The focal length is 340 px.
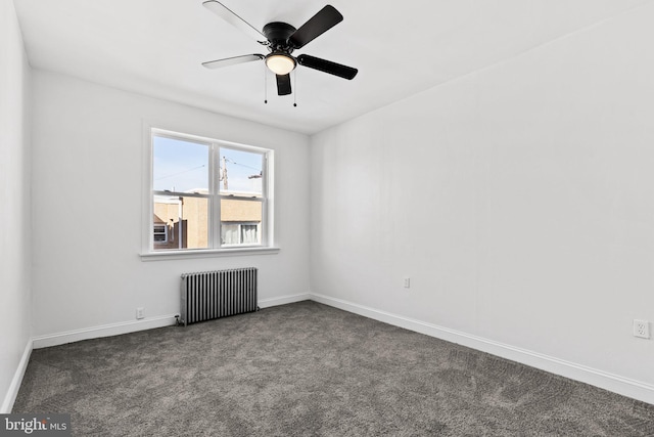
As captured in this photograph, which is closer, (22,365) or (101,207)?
(22,365)

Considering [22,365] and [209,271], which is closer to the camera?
[22,365]

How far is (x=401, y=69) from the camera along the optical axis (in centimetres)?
318

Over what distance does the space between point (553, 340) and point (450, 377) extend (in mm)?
895

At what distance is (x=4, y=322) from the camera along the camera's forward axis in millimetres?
1990

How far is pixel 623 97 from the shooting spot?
2371mm

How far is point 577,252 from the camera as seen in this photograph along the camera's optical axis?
101 inches

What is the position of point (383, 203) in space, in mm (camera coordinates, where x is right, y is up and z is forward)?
(691, 187, 4121)

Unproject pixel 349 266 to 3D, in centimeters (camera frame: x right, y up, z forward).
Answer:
(31, -65, 461)

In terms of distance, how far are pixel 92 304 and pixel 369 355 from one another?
2.83 metres

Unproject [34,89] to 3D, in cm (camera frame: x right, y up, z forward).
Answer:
(-276, 122, 320)

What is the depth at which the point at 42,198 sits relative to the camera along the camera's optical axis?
126 inches

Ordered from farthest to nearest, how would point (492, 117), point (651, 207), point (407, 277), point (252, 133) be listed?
point (252, 133) → point (407, 277) → point (492, 117) → point (651, 207)

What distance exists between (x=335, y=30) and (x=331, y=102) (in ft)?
4.67

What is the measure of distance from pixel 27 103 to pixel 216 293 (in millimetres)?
2595

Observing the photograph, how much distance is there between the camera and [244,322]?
404 centimetres

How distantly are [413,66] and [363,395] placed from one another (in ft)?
9.14

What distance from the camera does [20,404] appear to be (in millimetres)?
2162

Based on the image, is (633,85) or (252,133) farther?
(252,133)

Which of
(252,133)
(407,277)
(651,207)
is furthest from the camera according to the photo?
(252,133)

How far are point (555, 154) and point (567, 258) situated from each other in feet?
2.71

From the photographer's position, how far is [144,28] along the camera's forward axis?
2543 mm

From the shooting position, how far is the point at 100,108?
3.53 metres
